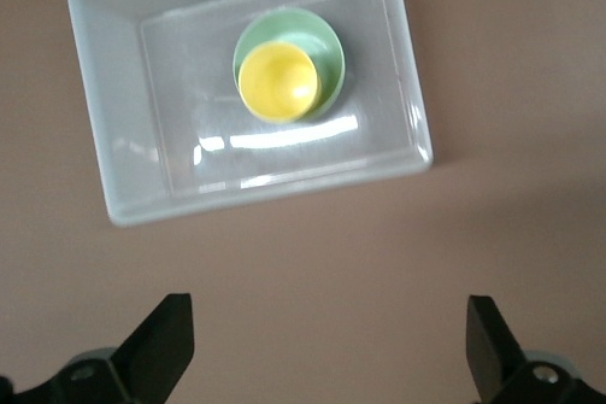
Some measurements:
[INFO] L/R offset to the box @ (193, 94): Left by 18.4 centimetres.
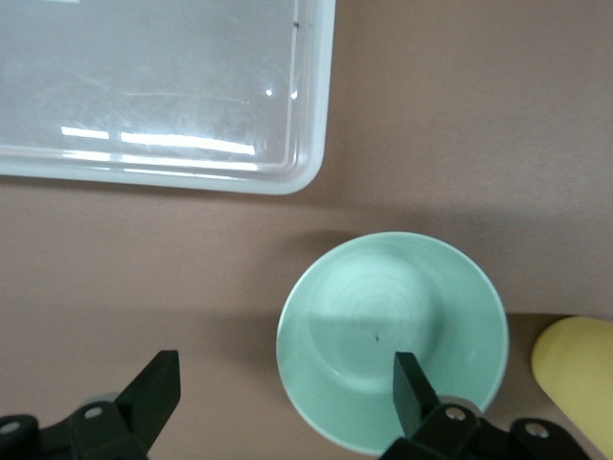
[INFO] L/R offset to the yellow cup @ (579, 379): Right by 15.7 centimetres.
